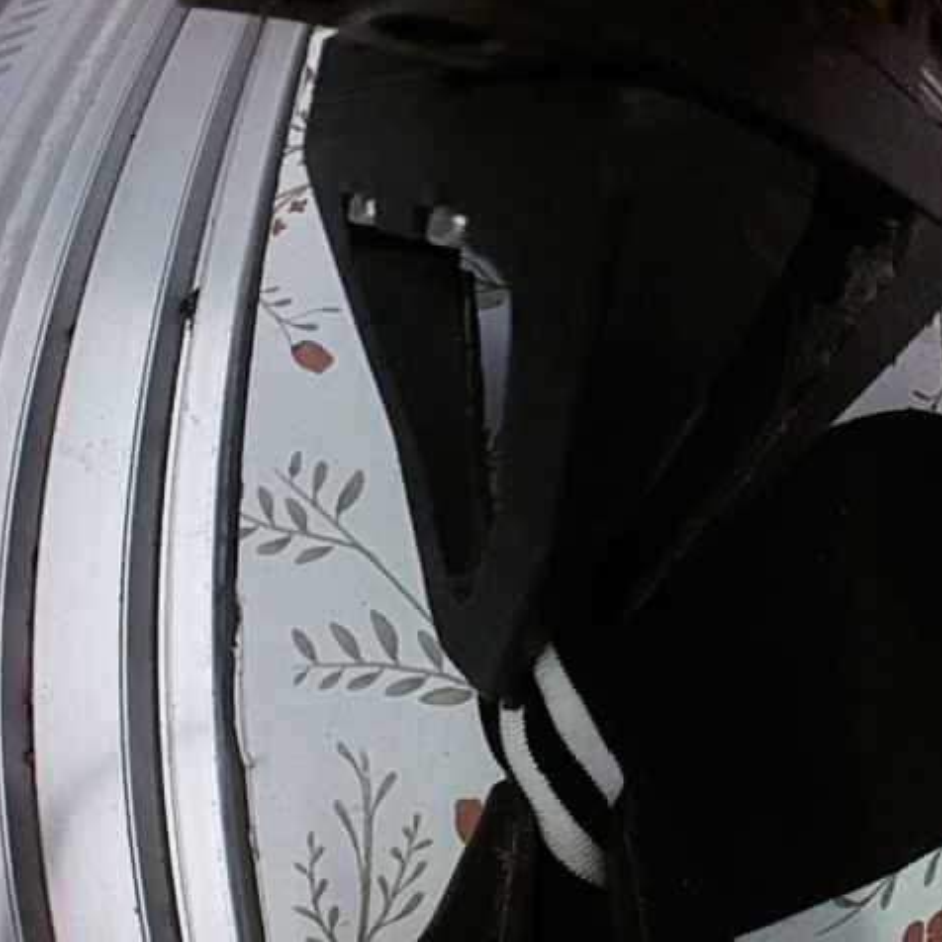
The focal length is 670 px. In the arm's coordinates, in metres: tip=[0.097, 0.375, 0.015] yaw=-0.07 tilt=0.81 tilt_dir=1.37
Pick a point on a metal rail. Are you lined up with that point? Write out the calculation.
Metal rail: pixel (107, 489)
Where the gripper would land if lowered vertically: (566, 800)
Error right in the image ≈ -0.085 m
Error up in the image ≈ 0.050 m
Image right, in the arm's axes = (cos(yaw), sin(yaw)) = (cos(-0.07), sin(-0.07)) = (0.998, -0.070)
Image up, in the arm's axes = (-sin(yaw), cos(yaw)) = (0.070, 0.998)
Move = error right · image right + error up · image up = -0.085 · (0.998, -0.070) + 0.050 · (0.070, 0.998) = (-0.081, 0.056) m
Goal = tip + move = (0.097, 0.375) + (-0.081, 0.056) = (0.016, 0.431) m
Length of the move = √((-0.081)² + 0.056²) = 0.098 m
Lined up (within 0.02 m)? 0.098 ≥ 0.02, so no
